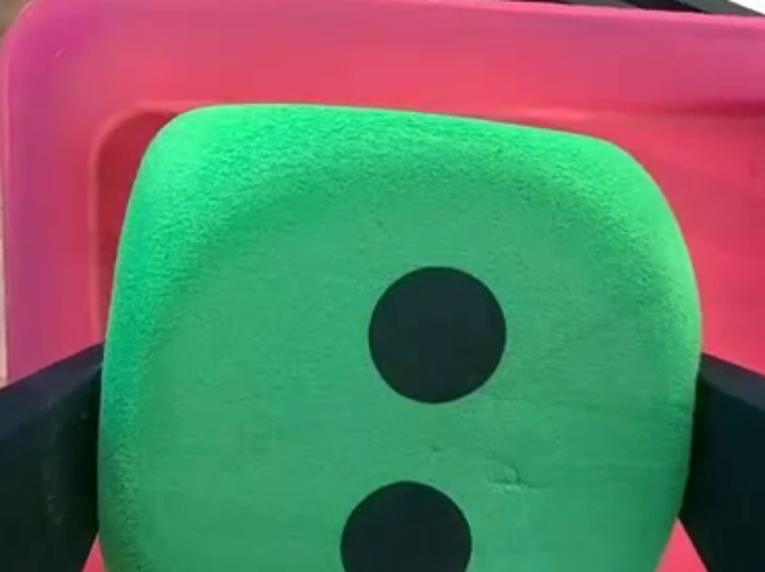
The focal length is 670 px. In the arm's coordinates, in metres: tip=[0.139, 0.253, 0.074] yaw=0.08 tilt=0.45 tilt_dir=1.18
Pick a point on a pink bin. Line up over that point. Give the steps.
Pink bin: at (488, 71)
Where the gripper would land: (386, 359)
Gap right in the picture ≈ 0.048 m
Gap up in the picture ≈ 0.069 m
Picture right, in the arm's axes = (cos(yaw), sin(yaw)) = (cos(0.08), sin(0.08)) = (0.997, 0.080)
Picture up, in the arm's axes = (-sin(yaw), cos(yaw)) = (-0.080, 0.997)
Move = gap right × picture right + gap up × picture up = 0.048 × (0.997, 0.080) + 0.069 × (-0.080, 0.997) = (0.042, 0.073) m
Target = tip + move = (0.139, 0.253) + (0.042, 0.073) = (0.181, 0.326) m
Distance to move = √(0.042² + 0.073²) = 0.084 m
Lined up before moving (within 0.02 m)? 0.084 ≥ 0.02, so no
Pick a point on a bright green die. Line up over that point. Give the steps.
Bright green die: at (397, 380)
Where the gripper would land: (386, 359)
Gap right in the picture ≈ -0.007 m
Gap up in the picture ≈ 0.001 m
Picture right, in the arm's axes = (cos(yaw), sin(yaw)) = (cos(0.08), sin(0.08)) = (0.997, 0.080)
Picture up, in the arm's axes = (-sin(yaw), cos(yaw)) = (-0.080, 0.997)
Move = gap right × picture right + gap up × picture up = -0.007 × (0.997, 0.080) + 0.001 × (-0.080, 0.997) = (-0.007, 0.000) m
Target = tip + move = (0.139, 0.253) + (-0.007, 0.000) = (0.132, 0.253) m
Distance to move = √((-0.007)² + 0.000²) = 0.007 m
Lined up before moving (within 0.02 m)? 0.007 < 0.02, so yes
